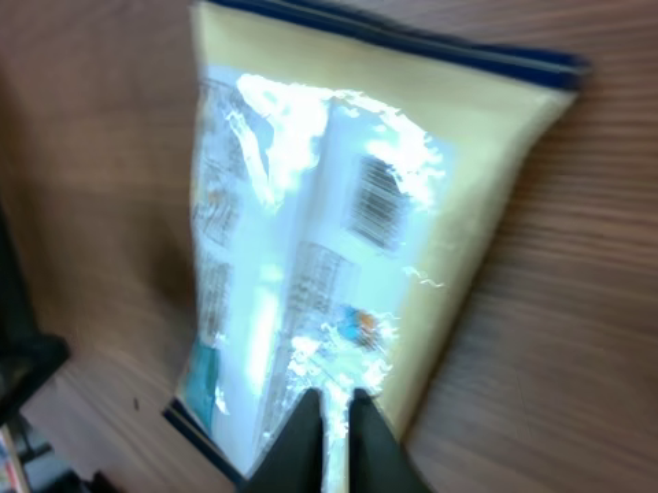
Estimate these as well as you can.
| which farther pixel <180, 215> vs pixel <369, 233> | pixel <180, 215> |
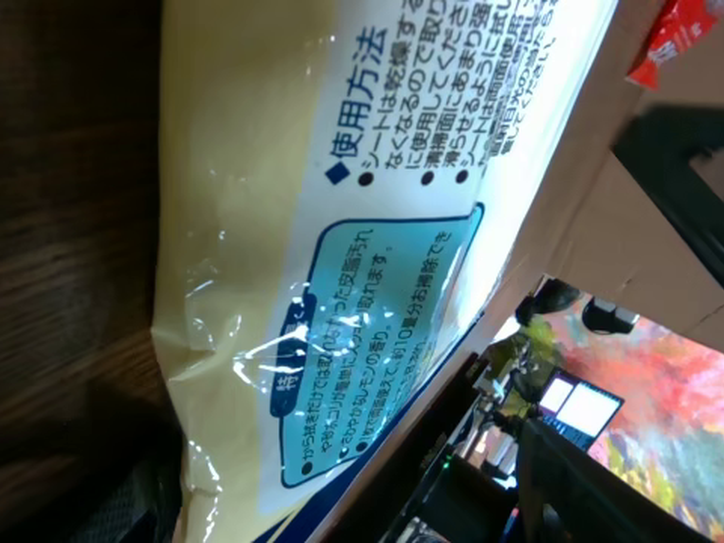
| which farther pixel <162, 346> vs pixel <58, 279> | pixel <162, 346> |
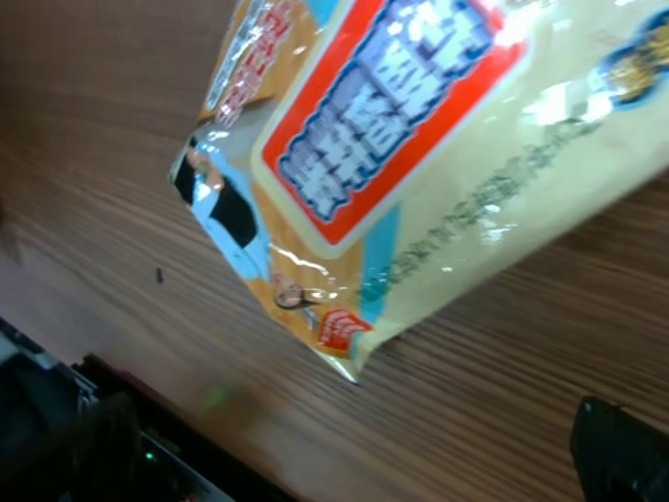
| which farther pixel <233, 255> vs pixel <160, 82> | pixel <160, 82> |
